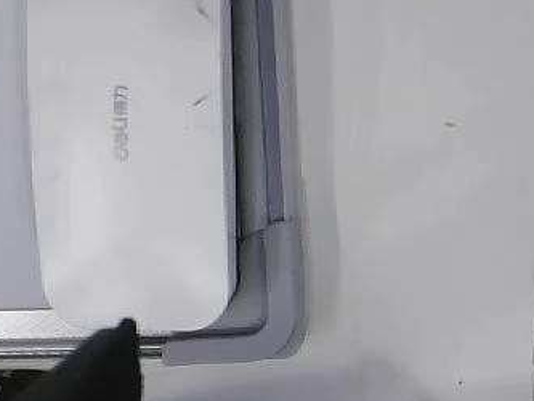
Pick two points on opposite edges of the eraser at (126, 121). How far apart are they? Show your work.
Real span ≈ 6.4 cm
Edge pixels: (27, 124), (230, 119)
Span in pixels = √((230 - 27)² + (124 - 119)²) = 203 px
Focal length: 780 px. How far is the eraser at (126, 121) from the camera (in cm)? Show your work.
Distance from the camera = focal length · real span / span in pixels = 780 · 6.4 / 203 = 24.6 cm
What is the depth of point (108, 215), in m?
0.248
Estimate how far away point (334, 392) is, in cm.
29.3
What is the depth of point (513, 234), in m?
0.279
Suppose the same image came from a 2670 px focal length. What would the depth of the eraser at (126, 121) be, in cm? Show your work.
Distance from the camera = focal length · real span / span in pixels = 2670 · 6.4 / 203 = 84.2 cm
